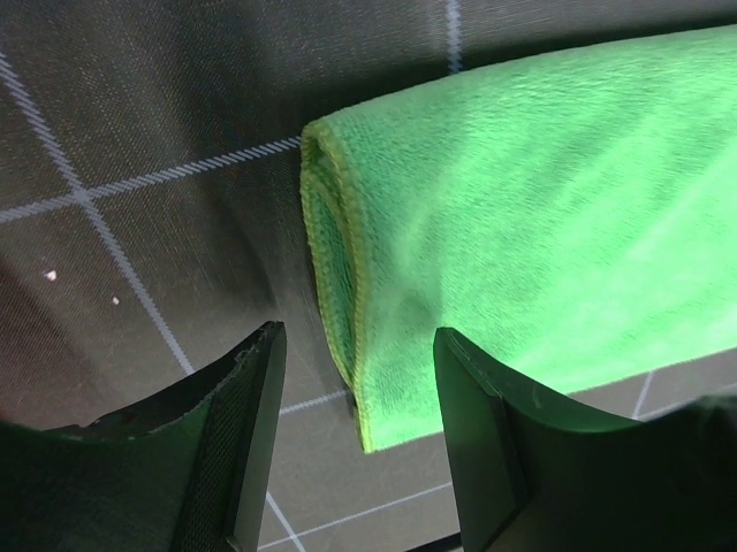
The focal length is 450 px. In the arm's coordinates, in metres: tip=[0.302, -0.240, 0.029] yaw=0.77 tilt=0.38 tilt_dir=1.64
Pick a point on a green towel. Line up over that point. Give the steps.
Green towel: pixel (538, 204)
Where the gripper would land: (359, 333)
Offset right in the image ≈ 0.060 m
Offset up in the image ≈ 0.038 m
Image right, in the arm's axes = (cos(yaw), sin(yaw)) = (cos(0.77), sin(0.77)) = (0.718, 0.696)
Image up, in the arm's axes = (-sin(yaw), cos(yaw)) = (-0.696, 0.718)
Move = offset right * image right + offset up * image up = 0.060 * (0.718, 0.696) + 0.038 * (-0.696, 0.718) = (0.017, 0.069) m
Goal = tip + move = (0.302, -0.240) + (0.017, 0.069) = (0.319, -0.171) m
Distance to move = sqrt(0.017^2 + 0.069^2) = 0.071 m
Lined up to begin with (within 0.02 m)? 0.071 >= 0.02, so no
